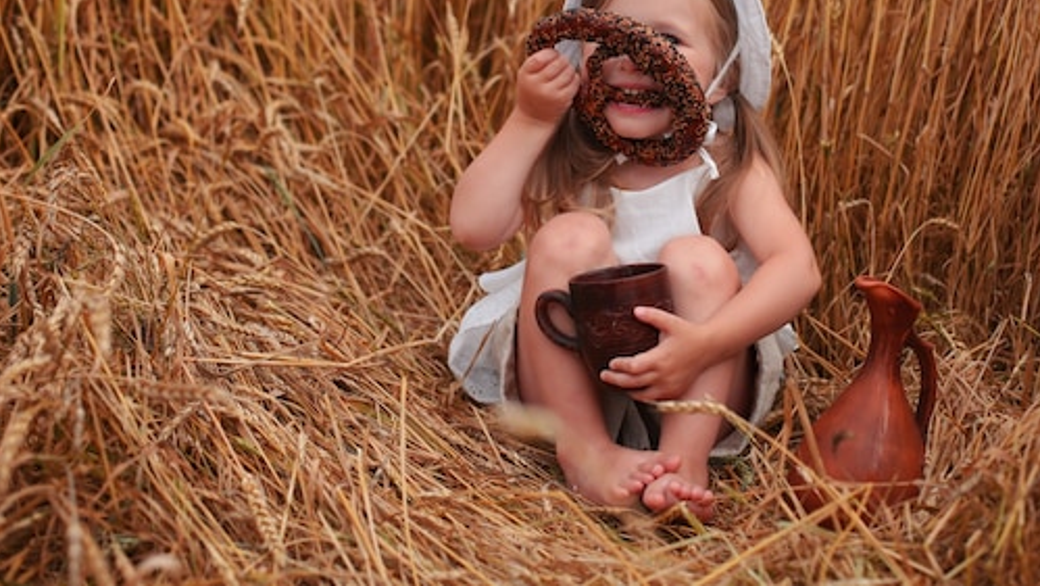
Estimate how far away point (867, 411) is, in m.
1.807
